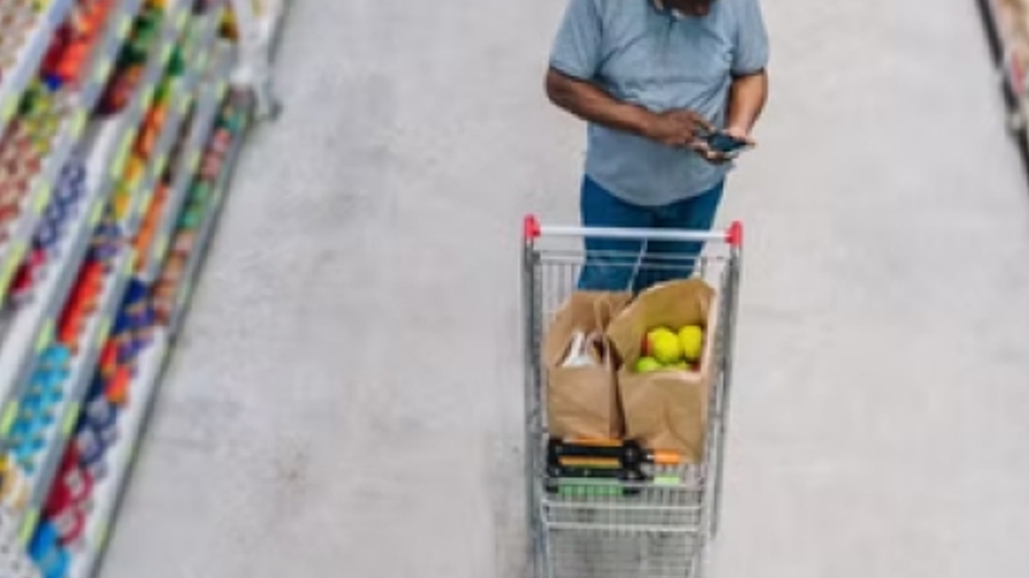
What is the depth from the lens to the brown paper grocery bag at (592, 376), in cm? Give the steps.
Edge pixels: (588, 291), (581, 442)
True span across the line of sight ≈ 30.9 cm
Span in the image = √((588 - 581)² + (442 - 291)²) = 151 px
Focal length ≈ 1250 px
Depth = focal length · true span / span in the image = 1250 · 30.9 / 151 = 255.8 cm
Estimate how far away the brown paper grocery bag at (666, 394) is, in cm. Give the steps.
Edge pixels: (676, 279), (682, 462)
True span across the line of sight ≈ 36.8 cm
Span in the image = √((682 - 676)² + (462 - 279)²) = 183 px
Depth = focal length · true span / span in the image = 1250 · 36.8 / 183 = 251.4 cm
